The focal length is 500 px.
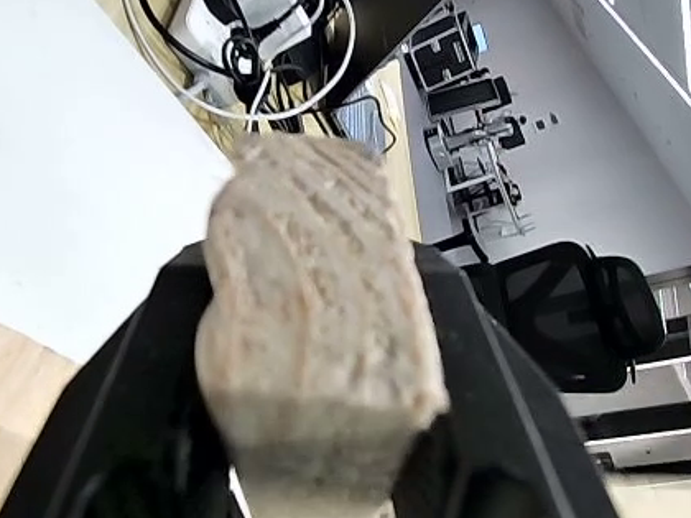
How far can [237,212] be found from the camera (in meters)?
0.07

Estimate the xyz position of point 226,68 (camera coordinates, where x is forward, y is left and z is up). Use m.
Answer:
(0.418, 0.104, 0.166)

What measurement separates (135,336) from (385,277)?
3.3 centimetres

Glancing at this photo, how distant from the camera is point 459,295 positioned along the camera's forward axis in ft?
0.23

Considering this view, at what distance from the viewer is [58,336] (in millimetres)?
238

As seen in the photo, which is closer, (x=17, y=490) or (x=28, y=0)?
(x=17, y=490)

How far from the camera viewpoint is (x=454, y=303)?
0.07 m

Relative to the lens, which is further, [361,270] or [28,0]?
[28,0]

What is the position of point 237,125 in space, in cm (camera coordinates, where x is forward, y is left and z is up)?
(48.1, 10.7, 13.3)

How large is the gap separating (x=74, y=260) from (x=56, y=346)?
47 millimetres

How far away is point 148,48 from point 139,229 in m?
0.17

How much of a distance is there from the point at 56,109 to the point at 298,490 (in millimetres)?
284

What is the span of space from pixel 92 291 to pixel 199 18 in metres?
0.27

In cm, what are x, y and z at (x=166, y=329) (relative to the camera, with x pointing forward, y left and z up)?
(6.4, 2.3, -0.9)

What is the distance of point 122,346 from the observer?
2.44 inches

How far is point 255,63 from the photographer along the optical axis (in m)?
0.43

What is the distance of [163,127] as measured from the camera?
362 mm

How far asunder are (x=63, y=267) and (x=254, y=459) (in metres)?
0.23

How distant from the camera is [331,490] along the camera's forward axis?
2.75 inches

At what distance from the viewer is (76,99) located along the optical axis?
288 millimetres

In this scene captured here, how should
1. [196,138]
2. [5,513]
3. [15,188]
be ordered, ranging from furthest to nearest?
[196,138], [15,188], [5,513]

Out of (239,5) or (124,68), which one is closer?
(124,68)

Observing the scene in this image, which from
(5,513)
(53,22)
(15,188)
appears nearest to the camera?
(5,513)
